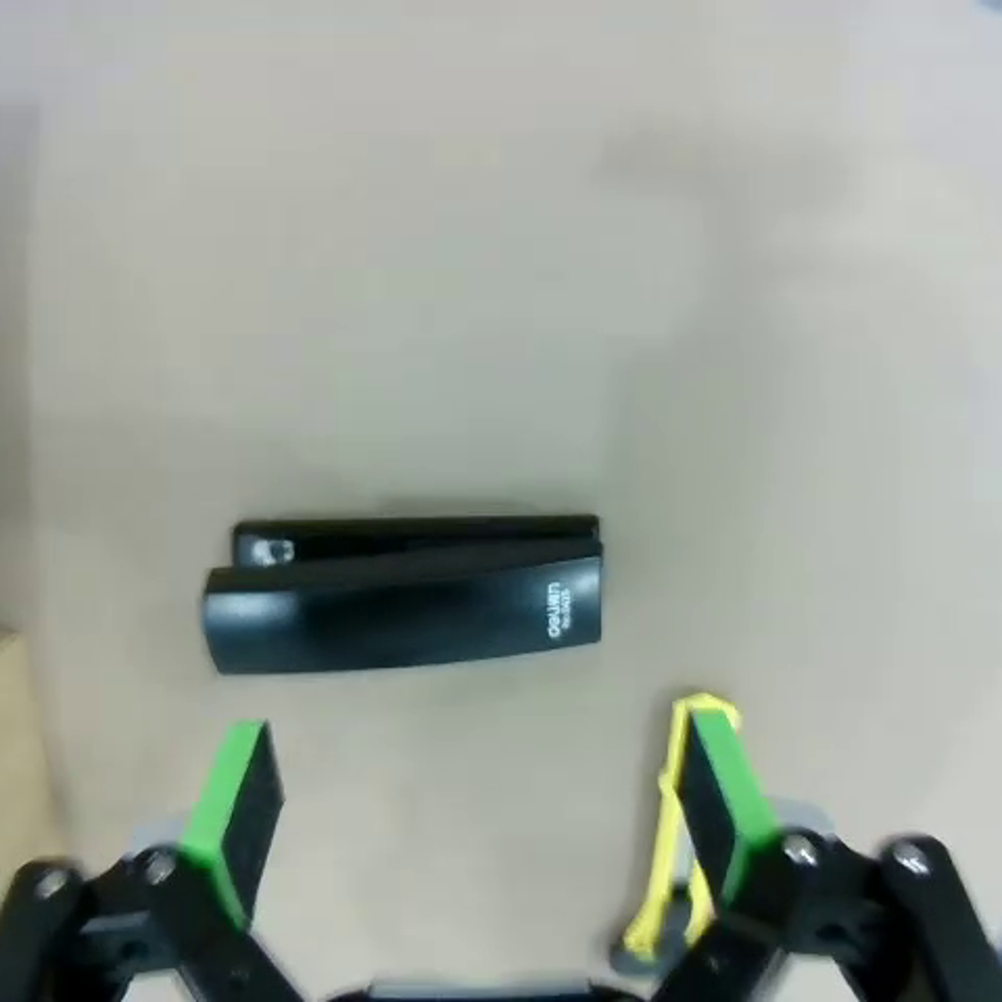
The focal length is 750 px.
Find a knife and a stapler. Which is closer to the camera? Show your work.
Knife: at (666, 877), depth ≈ 26.9 cm
Stapler: at (399, 598), depth ≈ 20.2 cm
Compare the depths: 20.2 < 26.9
Closer to the camera: stapler
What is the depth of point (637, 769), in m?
0.26
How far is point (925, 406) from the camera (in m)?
0.22
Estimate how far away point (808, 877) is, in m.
0.09
